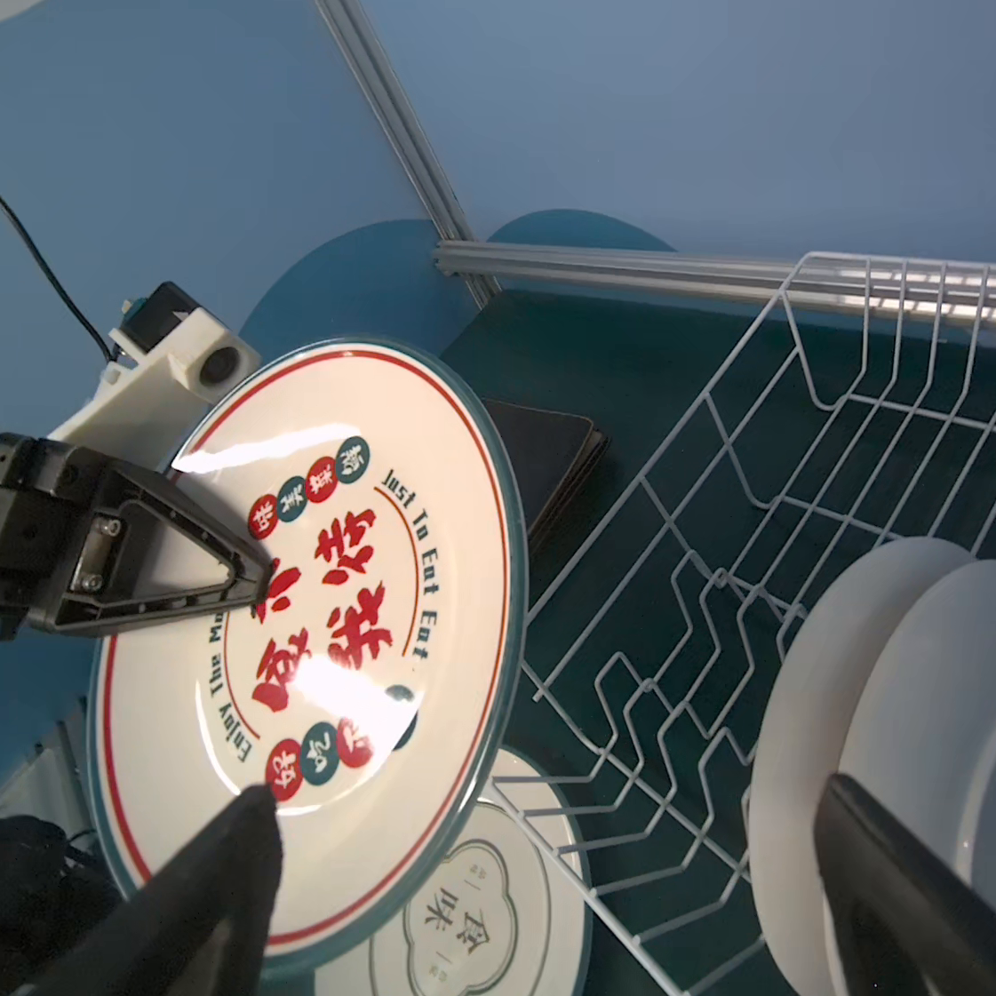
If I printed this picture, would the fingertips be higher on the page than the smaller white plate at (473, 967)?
Yes.
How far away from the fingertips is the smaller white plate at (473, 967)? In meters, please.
0.375 meters from the fingertips.
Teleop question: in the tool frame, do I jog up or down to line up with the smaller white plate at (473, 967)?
It's down.
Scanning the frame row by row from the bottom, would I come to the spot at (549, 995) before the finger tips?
Yes.
